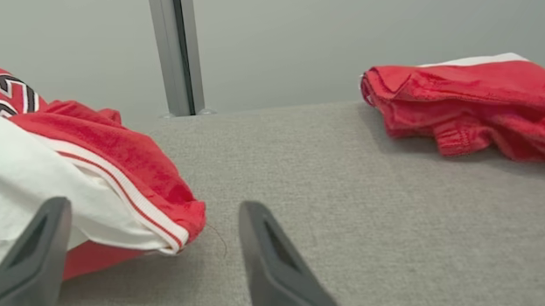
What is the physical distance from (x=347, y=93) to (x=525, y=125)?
441 mm

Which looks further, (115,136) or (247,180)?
(247,180)

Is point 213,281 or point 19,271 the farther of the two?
point 213,281

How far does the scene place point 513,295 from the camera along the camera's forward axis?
8.83 inches

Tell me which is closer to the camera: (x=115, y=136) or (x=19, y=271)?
(x=19, y=271)

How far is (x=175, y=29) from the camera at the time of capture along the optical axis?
26.33 inches

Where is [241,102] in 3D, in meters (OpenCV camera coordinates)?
(-0.054, -0.084, 0.729)

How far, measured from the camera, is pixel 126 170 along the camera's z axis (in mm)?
197

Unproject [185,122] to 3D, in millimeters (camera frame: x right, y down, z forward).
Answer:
(-86, -31, 422)

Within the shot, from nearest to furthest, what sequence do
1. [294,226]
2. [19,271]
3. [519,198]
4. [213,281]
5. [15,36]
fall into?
[19,271], [213,281], [294,226], [519,198], [15,36]

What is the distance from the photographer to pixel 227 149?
352mm

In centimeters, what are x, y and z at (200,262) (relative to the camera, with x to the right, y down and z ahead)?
(-3.9, 6.1, 23.4)

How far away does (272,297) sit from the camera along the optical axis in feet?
0.27

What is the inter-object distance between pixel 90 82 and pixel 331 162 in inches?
20.22

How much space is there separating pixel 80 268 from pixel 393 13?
23.86 inches

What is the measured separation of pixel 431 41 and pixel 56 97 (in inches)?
23.53

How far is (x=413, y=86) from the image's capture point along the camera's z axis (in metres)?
0.31

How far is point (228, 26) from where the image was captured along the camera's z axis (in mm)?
667

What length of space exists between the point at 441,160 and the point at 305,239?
12.8cm

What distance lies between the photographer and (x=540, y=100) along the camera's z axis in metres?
0.30

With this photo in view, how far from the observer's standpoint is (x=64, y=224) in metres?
0.09

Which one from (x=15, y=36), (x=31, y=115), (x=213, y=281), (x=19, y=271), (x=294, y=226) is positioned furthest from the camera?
(x=15, y=36)

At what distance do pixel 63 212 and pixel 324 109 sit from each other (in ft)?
1.20
